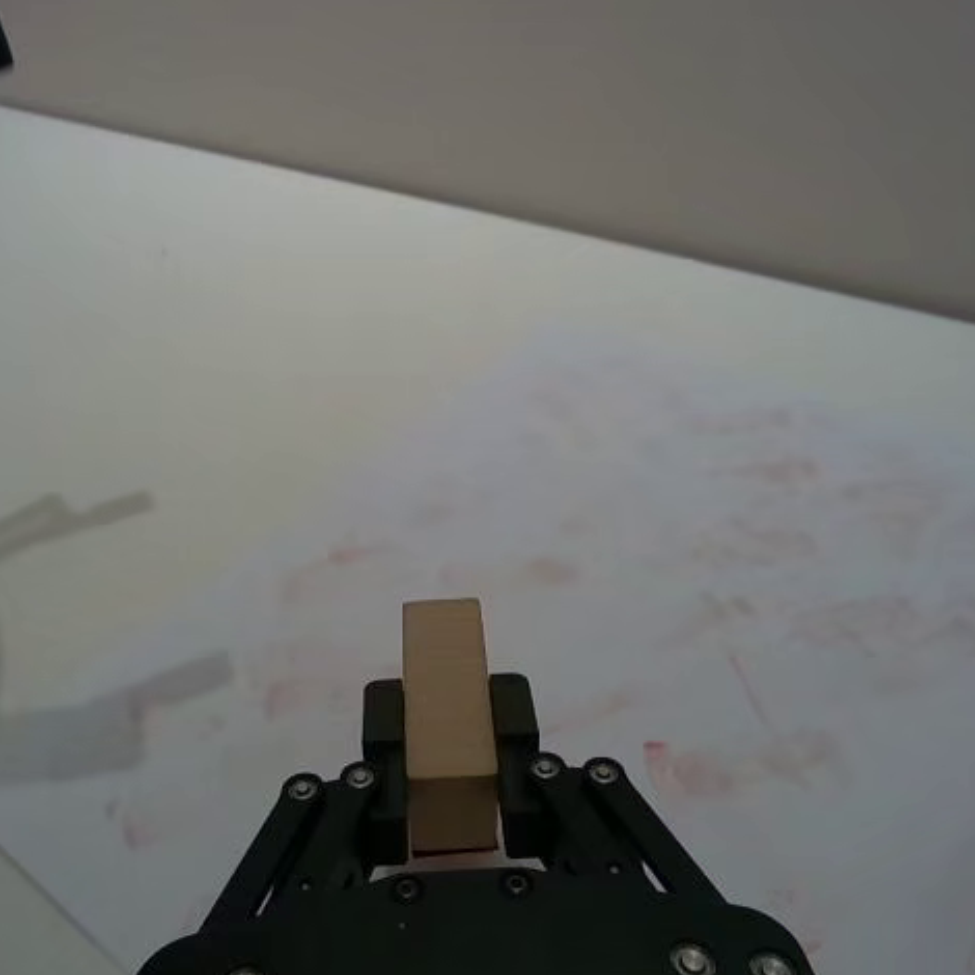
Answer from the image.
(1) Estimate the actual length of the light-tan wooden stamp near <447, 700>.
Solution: Roughly 5.3 cm at its longest.
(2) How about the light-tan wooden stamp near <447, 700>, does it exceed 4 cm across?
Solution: no
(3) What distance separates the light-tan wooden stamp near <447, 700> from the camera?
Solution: Close to 16.8 cm.
